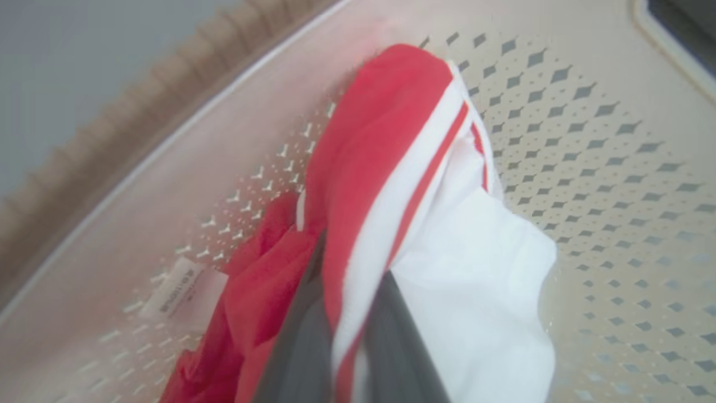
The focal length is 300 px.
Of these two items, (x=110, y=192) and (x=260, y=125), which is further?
(x=260, y=125)

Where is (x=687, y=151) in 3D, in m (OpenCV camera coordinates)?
(0.141, -0.022, 0.123)

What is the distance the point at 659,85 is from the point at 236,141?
17.2cm

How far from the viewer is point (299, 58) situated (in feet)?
0.38

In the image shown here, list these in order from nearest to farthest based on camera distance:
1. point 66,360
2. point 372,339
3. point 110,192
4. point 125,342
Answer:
1. point 372,339
2. point 110,192
3. point 66,360
4. point 125,342

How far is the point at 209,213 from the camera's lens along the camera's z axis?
0.462 feet

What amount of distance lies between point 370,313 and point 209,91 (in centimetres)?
8.5

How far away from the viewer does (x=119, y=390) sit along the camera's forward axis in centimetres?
14.2

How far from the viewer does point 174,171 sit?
10.7 cm

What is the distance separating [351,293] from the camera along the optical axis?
7.4 centimetres

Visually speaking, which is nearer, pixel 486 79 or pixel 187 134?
pixel 187 134

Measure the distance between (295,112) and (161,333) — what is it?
0.477 feet

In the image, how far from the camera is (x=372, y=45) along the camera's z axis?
0.14m

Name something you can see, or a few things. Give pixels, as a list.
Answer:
- clothing (384,161)

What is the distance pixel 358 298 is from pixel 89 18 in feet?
0.99

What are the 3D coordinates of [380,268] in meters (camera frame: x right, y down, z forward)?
(0.006, 0.018, 0.077)

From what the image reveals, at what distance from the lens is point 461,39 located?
14.7 centimetres

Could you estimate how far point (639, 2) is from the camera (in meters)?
0.11
